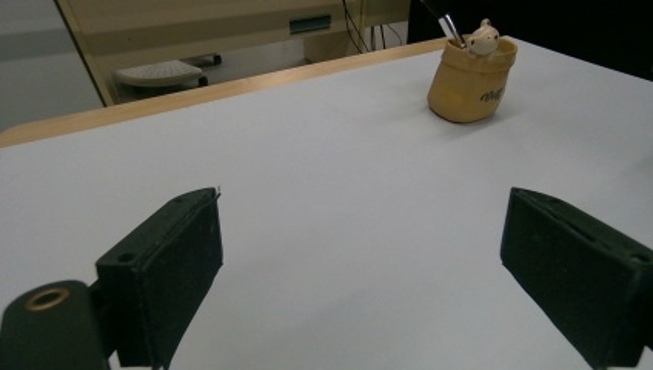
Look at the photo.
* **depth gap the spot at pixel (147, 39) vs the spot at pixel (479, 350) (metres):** 1.080
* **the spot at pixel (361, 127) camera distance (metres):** 0.375
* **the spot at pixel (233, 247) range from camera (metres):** 0.243
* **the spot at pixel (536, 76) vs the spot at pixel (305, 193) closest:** spot at pixel (305, 193)
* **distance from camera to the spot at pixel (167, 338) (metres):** 0.068
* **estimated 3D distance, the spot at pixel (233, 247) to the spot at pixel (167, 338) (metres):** 0.178
